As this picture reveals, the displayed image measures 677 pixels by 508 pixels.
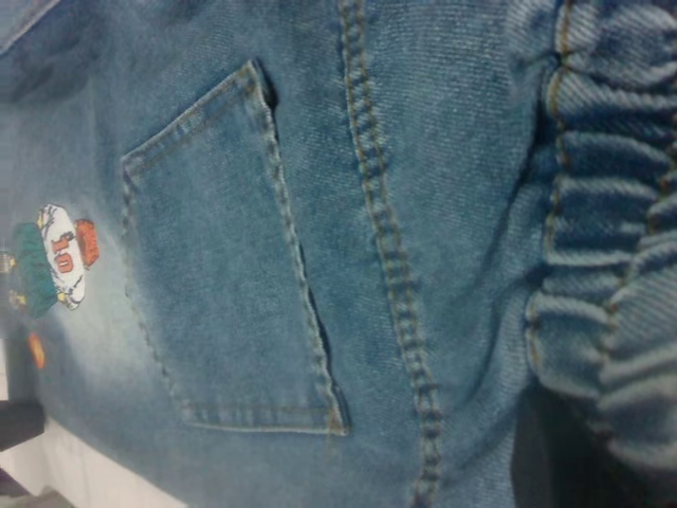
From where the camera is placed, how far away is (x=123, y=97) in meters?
0.269

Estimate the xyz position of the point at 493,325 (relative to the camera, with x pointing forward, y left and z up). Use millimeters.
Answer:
(151, -38, -15)

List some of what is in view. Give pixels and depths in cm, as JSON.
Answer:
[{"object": "waistband", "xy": [614, 265], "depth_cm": 12.7}]

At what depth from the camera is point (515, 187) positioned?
0.452 feet

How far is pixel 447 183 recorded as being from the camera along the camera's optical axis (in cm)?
14.9

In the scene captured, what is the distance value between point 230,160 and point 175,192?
0.042 meters

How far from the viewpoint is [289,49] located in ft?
0.607

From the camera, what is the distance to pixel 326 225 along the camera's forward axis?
0.186 m

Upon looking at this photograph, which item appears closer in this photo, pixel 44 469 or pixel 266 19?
pixel 266 19

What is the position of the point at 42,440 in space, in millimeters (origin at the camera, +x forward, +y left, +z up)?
(475, 212, -133)

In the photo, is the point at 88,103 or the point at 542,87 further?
the point at 88,103

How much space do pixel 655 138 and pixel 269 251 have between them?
0.410 ft

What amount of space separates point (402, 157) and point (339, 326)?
0.057 metres

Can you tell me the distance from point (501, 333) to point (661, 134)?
5.4 centimetres

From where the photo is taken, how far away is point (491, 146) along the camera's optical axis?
0.139m

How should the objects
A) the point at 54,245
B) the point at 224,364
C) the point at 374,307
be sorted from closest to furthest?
the point at 374,307 → the point at 224,364 → the point at 54,245

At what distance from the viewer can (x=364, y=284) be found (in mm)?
180

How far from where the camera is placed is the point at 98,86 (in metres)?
0.282
